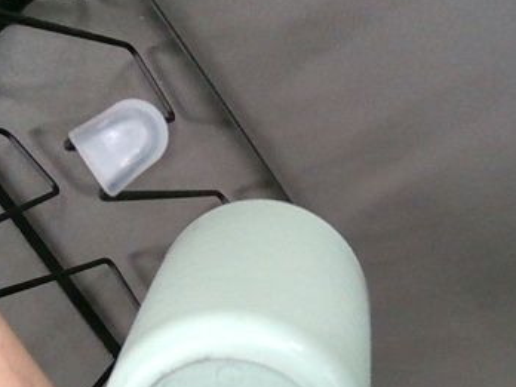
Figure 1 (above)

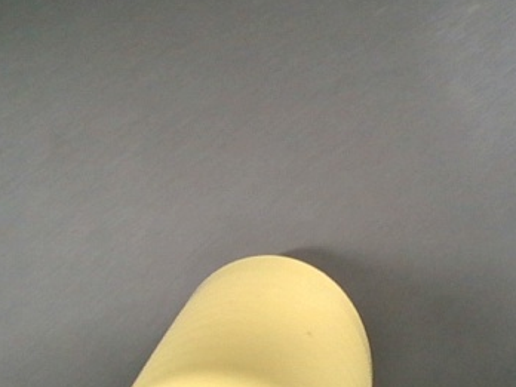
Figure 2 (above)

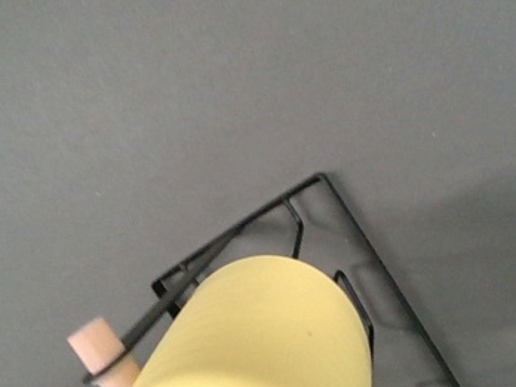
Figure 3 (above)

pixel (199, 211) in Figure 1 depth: 0.315 meters
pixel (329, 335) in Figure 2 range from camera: 0.148 meters
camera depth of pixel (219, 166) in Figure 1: 0.310 meters
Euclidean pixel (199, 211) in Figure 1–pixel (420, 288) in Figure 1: 0.129 meters
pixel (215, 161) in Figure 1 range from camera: 0.310 meters
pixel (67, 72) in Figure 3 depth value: 0.356 meters
